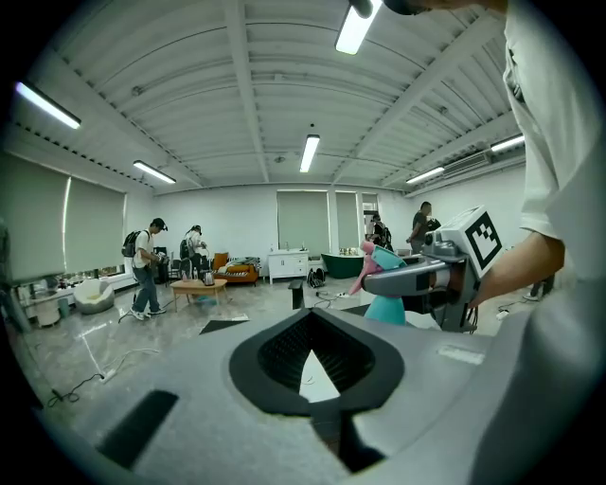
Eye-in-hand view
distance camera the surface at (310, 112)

about 1.64 m

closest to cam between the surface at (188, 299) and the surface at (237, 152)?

the surface at (188, 299)

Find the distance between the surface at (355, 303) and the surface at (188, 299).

about 3.04 m

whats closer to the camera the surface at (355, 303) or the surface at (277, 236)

the surface at (355, 303)

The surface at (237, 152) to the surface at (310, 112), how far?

about 1.70 m

